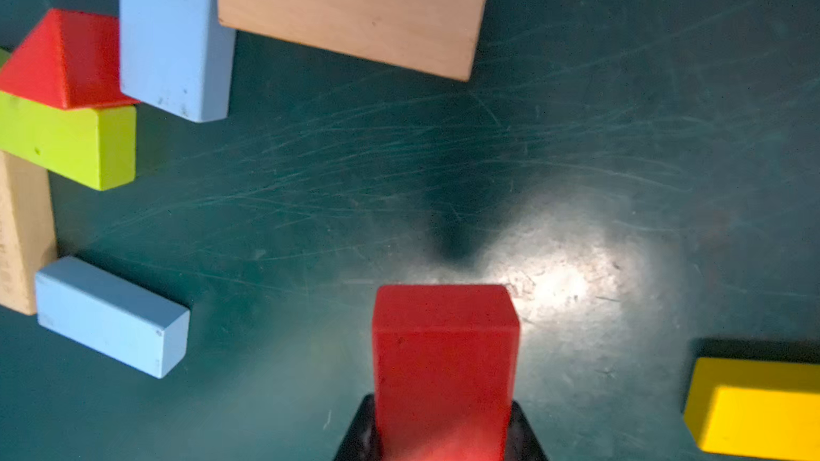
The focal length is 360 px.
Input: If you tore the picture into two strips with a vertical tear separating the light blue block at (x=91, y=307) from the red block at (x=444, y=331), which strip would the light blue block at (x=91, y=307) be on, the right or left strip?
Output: left
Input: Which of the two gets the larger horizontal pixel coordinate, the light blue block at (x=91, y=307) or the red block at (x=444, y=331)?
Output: the red block
